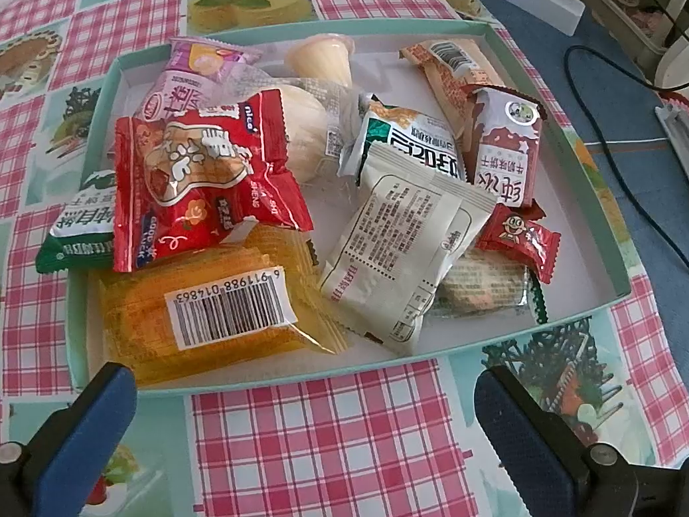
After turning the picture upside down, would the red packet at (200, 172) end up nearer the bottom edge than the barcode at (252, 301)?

yes

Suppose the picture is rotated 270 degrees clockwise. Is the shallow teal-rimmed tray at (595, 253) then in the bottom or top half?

top

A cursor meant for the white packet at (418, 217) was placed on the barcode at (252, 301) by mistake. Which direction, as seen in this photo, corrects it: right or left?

right

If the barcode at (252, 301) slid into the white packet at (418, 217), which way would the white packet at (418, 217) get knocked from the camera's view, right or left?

right

